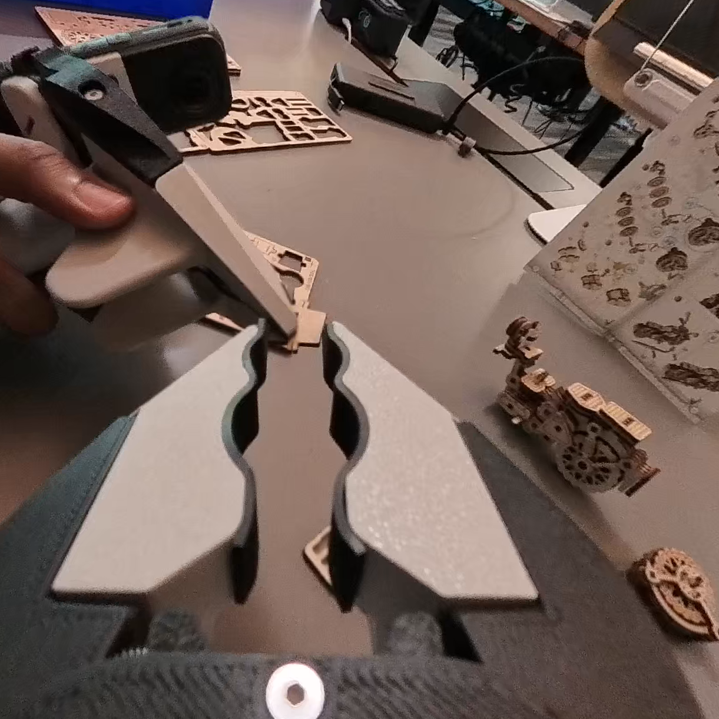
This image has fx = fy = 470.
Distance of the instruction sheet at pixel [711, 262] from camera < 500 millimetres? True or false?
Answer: True
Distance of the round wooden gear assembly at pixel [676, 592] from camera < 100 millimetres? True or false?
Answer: False
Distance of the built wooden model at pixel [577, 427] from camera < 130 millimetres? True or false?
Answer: False
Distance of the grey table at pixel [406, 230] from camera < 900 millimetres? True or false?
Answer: True
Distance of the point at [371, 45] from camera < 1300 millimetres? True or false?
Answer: True
